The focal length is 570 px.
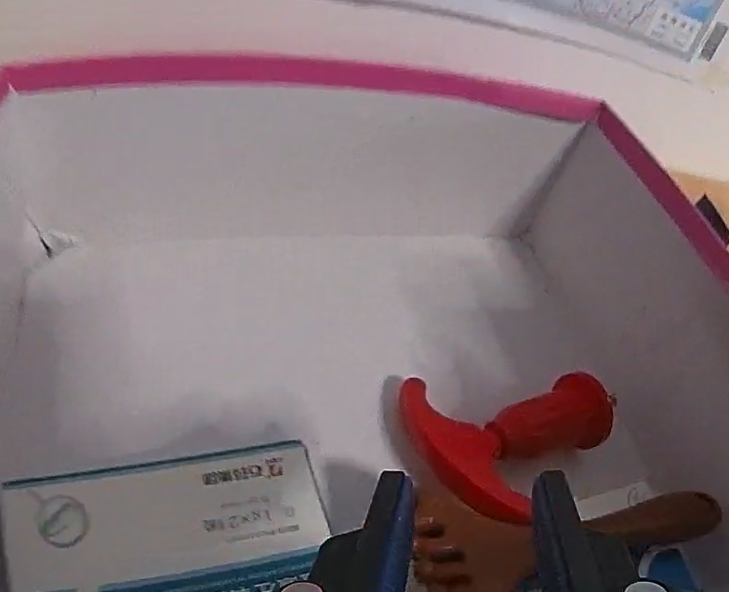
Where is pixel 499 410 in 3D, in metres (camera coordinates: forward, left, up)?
(0.257, -0.062, -0.053)

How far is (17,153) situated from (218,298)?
0.120 metres

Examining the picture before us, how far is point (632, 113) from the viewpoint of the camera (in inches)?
13.00

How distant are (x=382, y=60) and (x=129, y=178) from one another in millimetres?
137

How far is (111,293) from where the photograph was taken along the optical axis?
255 mm

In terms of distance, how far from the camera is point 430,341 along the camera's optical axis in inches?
10.94

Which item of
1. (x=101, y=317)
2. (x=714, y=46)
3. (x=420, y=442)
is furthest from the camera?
(x=714, y=46)

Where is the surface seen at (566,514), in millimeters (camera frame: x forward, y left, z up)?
(92, -35, -39)

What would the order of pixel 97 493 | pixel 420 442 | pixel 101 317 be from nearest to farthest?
pixel 97 493 < pixel 420 442 < pixel 101 317

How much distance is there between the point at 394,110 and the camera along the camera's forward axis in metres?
0.255

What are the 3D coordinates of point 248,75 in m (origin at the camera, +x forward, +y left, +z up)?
(0.226, 0.051, 0.092)

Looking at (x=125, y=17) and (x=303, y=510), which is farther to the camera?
(x=125, y=17)

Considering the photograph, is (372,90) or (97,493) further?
(372,90)

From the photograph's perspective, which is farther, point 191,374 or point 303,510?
point 191,374

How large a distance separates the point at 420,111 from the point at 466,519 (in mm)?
180

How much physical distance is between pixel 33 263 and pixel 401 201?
19.4 cm

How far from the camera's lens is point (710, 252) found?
21.2 centimetres

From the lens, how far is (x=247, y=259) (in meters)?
0.287

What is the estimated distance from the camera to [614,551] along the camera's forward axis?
8.2cm

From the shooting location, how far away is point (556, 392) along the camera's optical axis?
24.1cm

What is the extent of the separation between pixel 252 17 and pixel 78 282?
148mm

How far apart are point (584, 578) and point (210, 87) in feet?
0.727

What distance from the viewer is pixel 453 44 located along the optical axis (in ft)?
0.914
